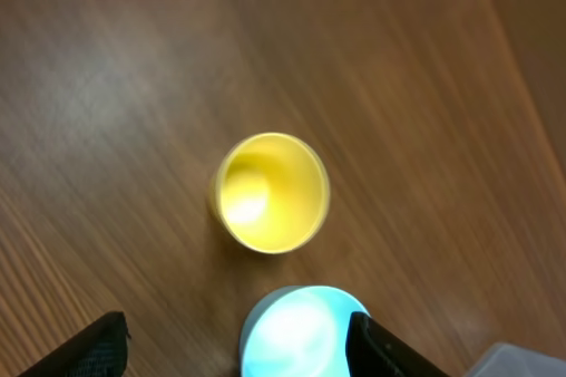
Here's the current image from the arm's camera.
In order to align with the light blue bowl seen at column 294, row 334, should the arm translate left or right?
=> right
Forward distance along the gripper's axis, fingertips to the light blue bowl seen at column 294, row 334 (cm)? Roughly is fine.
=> 17
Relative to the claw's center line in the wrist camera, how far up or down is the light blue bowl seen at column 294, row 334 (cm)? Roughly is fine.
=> down: 18
